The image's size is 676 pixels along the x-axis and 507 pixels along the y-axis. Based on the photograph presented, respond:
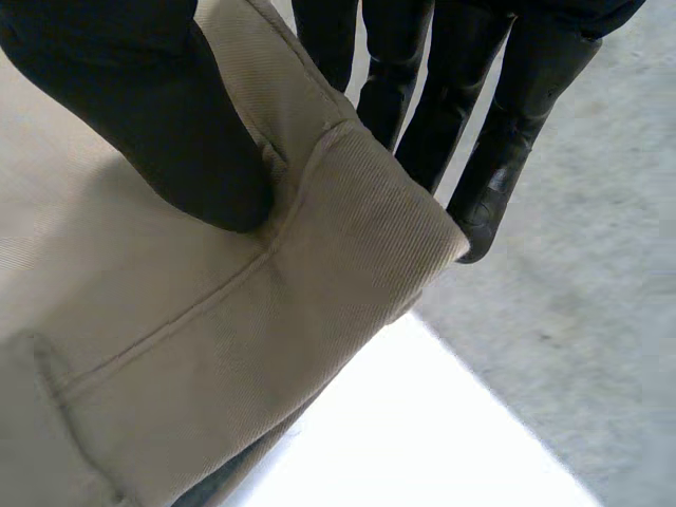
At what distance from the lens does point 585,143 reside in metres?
0.499

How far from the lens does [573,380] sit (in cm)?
54.1

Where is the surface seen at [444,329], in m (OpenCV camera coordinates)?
(0.158, 0.114, 0.601)

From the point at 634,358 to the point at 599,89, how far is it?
1.081ft

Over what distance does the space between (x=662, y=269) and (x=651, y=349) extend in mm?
98

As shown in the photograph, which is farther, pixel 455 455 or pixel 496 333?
pixel 496 333

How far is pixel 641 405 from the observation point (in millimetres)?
512

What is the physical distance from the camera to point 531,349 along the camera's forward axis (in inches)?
21.90

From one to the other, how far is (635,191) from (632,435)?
0.306 m

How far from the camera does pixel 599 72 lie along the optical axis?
483 mm

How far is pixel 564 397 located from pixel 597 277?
0.167 meters

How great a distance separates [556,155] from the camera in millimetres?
513

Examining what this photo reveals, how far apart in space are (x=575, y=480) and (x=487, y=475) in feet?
0.767

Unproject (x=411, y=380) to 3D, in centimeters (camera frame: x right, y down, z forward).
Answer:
(8.0, 13.6, 43.3)

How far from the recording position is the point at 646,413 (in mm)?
511

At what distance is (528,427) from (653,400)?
15.0 centimetres

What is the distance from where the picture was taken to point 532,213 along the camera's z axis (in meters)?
0.534

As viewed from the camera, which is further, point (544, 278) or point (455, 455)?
point (544, 278)

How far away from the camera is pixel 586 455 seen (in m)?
0.545

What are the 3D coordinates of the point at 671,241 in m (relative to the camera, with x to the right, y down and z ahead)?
(0.390, -0.010, 0.477)
